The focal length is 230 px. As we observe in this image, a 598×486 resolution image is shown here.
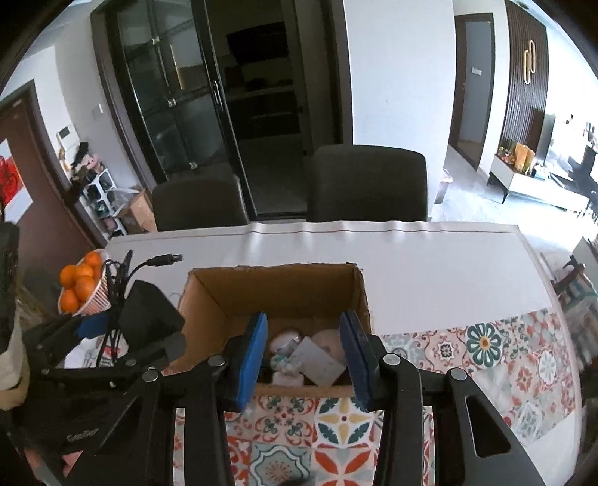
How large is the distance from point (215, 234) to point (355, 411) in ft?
1.768

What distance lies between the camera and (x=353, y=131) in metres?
1.128

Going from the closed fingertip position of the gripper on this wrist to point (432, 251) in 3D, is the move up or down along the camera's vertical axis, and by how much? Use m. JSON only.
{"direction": "up", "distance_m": 0.051}

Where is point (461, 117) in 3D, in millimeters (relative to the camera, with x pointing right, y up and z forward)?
(2341, 2062, 2330)

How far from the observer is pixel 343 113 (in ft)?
3.443

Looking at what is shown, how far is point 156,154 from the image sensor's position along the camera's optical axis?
4.462 ft

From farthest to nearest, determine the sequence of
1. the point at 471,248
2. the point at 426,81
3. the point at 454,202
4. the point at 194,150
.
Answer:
the point at 454,202, the point at 194,150, the point at 426,81, the point at 471,248

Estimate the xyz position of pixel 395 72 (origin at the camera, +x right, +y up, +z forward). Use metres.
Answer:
(0.477, 0.954, 0.828)

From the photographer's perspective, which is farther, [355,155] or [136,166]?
[136,166]

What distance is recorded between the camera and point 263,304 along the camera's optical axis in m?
0.367

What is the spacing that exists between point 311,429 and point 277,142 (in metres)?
3.236

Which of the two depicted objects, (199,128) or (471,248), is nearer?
(471,248)

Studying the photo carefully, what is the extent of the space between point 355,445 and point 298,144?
3054mm

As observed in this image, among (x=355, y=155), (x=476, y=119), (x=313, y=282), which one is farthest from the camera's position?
(x=476, y=119)

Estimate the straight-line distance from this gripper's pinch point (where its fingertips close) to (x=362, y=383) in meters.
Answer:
0.062

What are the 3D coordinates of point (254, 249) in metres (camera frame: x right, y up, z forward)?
(-0.114, 0.020, 0.545)

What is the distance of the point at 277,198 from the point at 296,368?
5.886ft

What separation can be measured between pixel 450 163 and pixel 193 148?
279.3cm

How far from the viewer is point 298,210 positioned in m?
1.809

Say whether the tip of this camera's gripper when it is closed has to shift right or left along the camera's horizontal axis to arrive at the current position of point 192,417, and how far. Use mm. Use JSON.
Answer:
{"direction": "left", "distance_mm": 35}

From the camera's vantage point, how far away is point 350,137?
1.153 metres

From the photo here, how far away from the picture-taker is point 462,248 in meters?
0.467

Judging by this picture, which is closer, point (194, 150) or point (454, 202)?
point (194, 150)

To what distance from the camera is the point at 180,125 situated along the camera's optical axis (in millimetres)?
1222

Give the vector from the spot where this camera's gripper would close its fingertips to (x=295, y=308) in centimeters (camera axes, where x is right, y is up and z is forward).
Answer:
(-1.3, -4.7, 24.2)

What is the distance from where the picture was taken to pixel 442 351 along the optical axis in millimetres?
326

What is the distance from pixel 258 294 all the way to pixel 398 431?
31.1 centimetres
